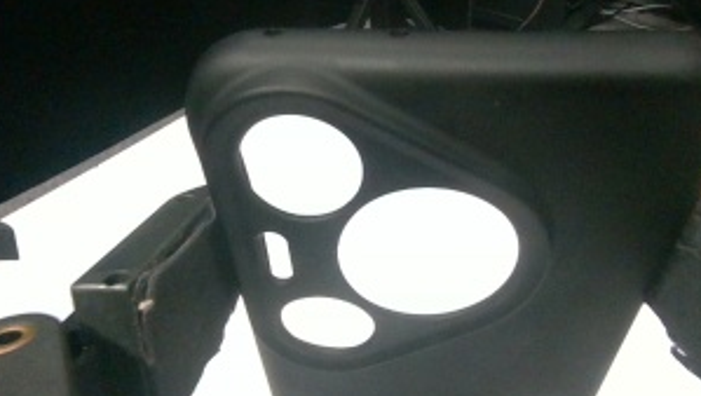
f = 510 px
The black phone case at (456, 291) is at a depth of 8 centimetres.
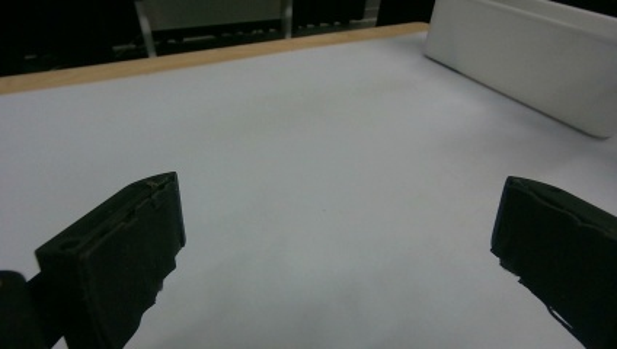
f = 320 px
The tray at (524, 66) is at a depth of 37 centimetres.
